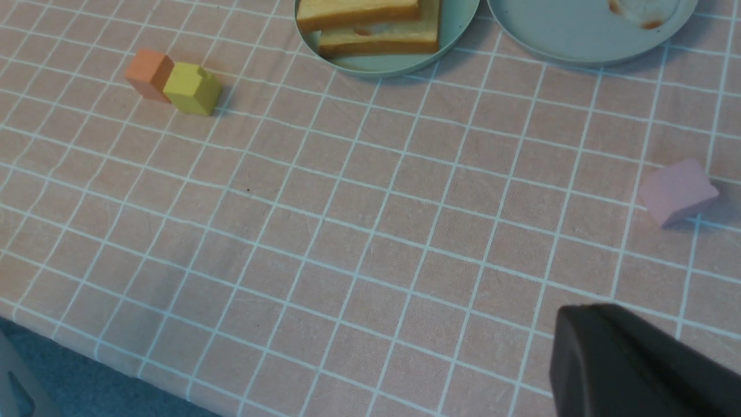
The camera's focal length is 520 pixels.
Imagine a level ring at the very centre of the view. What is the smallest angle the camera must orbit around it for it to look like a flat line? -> 64 deg
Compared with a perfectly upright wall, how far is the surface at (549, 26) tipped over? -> 87 deg
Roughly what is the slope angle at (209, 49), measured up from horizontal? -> 0 deg
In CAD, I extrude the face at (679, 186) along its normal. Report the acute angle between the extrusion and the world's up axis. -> 0 deg
